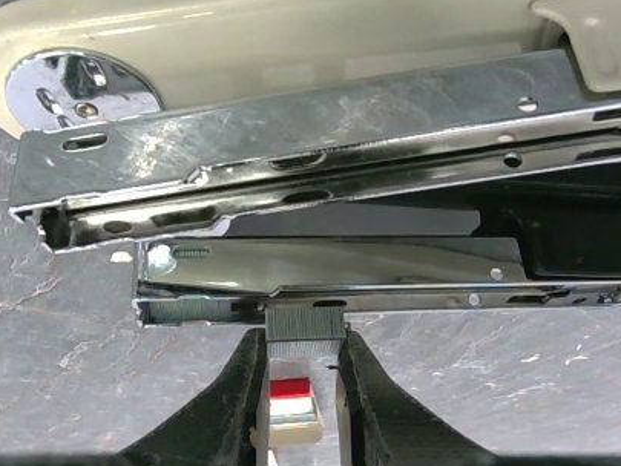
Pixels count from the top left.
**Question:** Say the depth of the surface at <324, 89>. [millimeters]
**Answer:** 101mm.

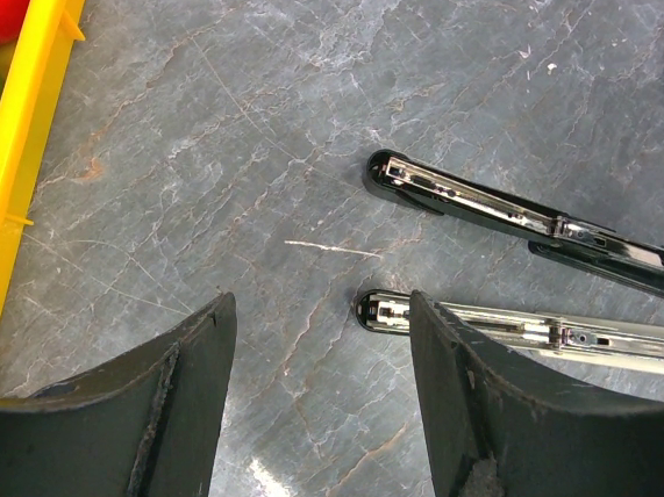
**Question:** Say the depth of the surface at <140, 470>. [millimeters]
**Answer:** 73mm.

